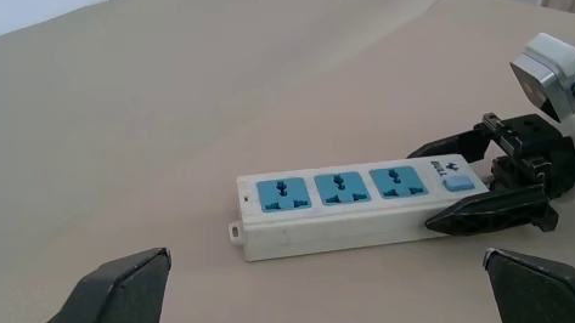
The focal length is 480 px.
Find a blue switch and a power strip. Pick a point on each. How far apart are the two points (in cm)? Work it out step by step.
Blue switch: pixel (455, 183), depth ≈ 32.3 cm
Power strip: pixel (373, 203), depth ≈ 31.3 cm
Offset across the image ≈ 5.8 cm
Depth offset = 32.3 - 31.3 = 1.0 cm
Straight-line distance = √(offset across the image² + depth offset²) = √(5.8² + 1.0²) = 5.9 cm
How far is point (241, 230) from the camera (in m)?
0.31
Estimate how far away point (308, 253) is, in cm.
32.3
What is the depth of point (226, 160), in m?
0.40
